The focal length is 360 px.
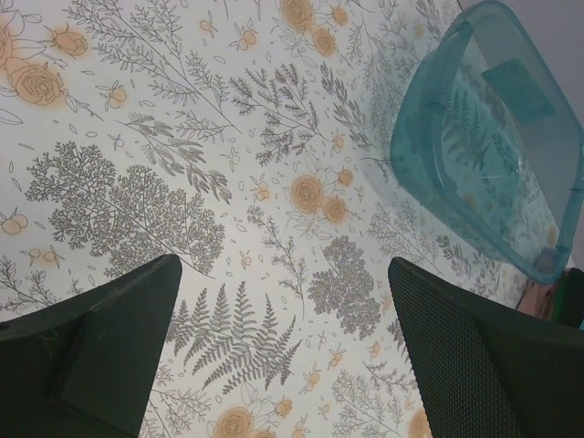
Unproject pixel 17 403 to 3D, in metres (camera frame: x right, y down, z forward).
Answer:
(-0.047, 0.032, 0.063)

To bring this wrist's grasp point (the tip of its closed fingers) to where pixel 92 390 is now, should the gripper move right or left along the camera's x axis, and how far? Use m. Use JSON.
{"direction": "left", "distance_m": 0.045}

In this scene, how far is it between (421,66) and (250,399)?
1.338ft

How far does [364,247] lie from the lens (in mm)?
414

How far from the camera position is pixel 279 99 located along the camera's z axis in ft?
1.134

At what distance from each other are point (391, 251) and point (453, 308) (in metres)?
0.357

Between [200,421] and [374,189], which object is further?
[374,189]

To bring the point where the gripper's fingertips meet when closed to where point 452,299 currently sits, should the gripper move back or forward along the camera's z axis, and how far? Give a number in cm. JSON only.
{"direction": "back", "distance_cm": 5.5}

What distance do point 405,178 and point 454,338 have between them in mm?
350

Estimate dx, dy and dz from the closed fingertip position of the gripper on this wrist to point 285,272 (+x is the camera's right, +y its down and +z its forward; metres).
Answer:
(0.002, 0.032, 0.209)

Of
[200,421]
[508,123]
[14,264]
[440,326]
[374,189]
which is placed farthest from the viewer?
[508,123]

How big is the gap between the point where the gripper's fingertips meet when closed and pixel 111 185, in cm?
18.5

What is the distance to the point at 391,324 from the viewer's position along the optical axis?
17.55 inches

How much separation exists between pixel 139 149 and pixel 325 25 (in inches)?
9.18

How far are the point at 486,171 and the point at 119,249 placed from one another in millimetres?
522

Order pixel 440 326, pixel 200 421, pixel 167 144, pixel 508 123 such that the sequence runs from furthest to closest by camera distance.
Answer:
pixel 508 123 > pixel 200 421 > pixel 167 144 > pixel 440 326

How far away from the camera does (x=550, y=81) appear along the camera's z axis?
467 millimetres

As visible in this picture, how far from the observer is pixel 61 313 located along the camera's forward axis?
0.085 meters

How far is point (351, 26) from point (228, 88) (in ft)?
0.565

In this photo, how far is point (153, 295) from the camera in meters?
0.123

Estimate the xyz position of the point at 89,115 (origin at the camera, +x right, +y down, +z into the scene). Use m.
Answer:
(-0.144, -0.079, 0.262)

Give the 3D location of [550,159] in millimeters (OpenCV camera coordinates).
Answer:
(427, -101, 567)

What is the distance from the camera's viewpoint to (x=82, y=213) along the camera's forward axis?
0.262 m

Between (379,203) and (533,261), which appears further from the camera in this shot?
(533,261)

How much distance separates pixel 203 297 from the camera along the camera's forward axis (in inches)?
12.37

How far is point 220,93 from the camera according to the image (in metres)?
0.314

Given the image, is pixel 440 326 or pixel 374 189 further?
pixel 374 189
